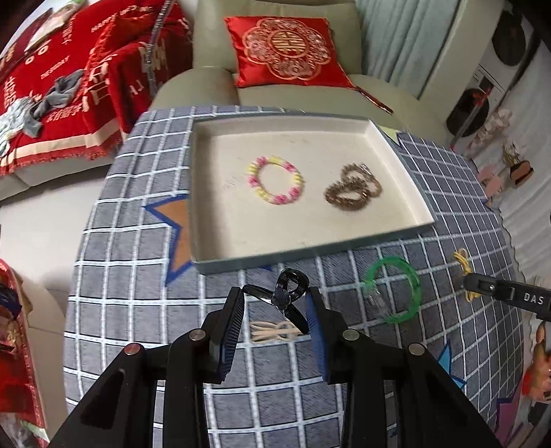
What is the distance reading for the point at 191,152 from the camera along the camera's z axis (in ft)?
0.796

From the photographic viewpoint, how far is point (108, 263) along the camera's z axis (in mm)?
192

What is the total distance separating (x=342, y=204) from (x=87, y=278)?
1.020ft

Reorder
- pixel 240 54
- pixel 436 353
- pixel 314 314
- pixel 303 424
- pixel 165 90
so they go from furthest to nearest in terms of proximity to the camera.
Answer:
pixel 240 54 > pixel 165 90 > pixel 436 353 > pixel 303 424 > pixel 314 314

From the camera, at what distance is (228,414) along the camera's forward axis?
137 millimetres

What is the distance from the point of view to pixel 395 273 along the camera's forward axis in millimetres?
226

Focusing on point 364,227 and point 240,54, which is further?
point 240,54

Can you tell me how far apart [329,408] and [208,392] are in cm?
11.3

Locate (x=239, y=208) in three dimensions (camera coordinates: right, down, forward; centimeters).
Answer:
(-3.9, -1.7, 24.0)

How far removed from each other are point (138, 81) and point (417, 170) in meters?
0.806

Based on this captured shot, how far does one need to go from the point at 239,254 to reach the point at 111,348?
17.2cm

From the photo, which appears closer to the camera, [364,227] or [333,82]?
[364,227]

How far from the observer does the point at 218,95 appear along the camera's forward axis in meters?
0.498

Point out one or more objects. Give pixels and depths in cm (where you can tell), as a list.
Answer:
- pink-and-yellow bead bracelet (275, 185)
- red cushion (287, 52): 58.6 cm
- green bangle (394, 292)
- beige hair tie (272, 330)
- shallow grey tray (404, 232): 22.9 cm

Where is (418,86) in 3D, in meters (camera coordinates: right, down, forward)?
(0.651, -0.640, 0.706)

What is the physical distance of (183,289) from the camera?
0.631ft

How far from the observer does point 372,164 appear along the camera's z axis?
0.312 metres

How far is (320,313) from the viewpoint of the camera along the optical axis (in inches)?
3.36
